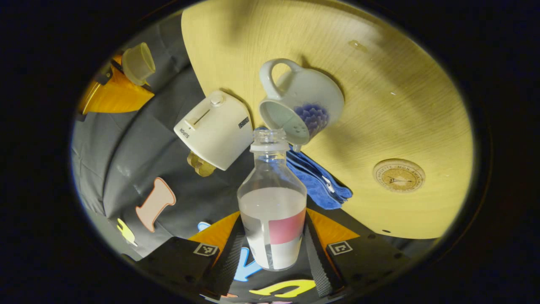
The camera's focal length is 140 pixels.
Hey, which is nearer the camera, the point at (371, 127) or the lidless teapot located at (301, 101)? the lidless teapot located at (301, 101)
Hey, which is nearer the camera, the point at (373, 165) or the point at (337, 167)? the point at (373, 165)
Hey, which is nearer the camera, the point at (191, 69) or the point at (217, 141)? the point at (217, 141)
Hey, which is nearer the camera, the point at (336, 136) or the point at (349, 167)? the point at (336, 136)
